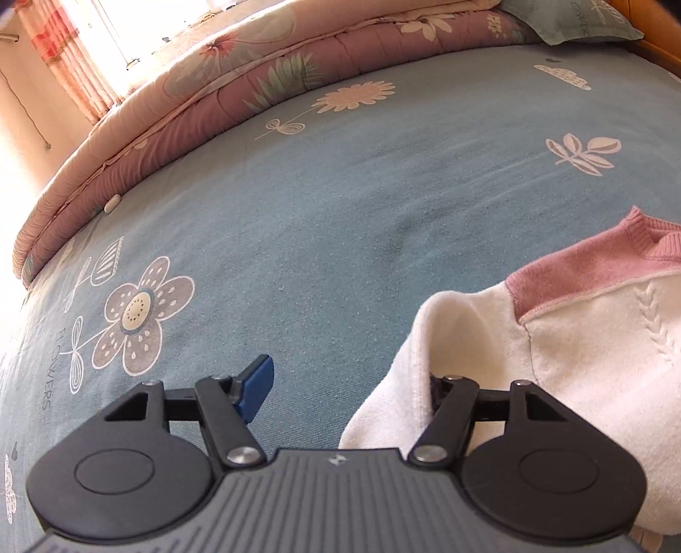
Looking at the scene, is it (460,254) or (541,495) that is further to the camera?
(460,254)

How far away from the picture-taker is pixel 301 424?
186mm

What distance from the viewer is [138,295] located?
1.085ft

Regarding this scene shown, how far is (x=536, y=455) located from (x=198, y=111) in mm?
739

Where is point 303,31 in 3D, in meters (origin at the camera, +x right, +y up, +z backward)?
(-0.069, 0.529, -0.493)

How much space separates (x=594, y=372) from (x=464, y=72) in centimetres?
54.3

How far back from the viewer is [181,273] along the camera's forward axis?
324 mm

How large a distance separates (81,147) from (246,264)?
0.706 m

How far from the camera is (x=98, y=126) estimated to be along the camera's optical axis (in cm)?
53.9

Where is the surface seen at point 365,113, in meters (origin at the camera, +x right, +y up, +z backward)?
(0.043, 0.259, -0.421)

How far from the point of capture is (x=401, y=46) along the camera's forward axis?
1.722ft

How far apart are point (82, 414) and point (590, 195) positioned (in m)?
0.568

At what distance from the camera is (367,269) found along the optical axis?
9.56 inches

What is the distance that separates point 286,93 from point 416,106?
321 mm

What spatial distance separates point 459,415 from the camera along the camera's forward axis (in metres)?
0.077

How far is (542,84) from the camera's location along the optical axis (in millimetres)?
353

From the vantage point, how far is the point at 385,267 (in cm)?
23.9

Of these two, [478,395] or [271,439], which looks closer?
[478,395]

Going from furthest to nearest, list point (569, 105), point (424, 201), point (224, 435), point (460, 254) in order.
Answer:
point (569, 105) → point (424, 201) → point (460, 254) → point (224, 435)

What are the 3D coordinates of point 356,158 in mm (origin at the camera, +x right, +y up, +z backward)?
(23, 149, -345)

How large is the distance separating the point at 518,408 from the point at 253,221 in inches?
12.35

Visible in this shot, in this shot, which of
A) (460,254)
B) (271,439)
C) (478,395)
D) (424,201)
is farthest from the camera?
(424,201)
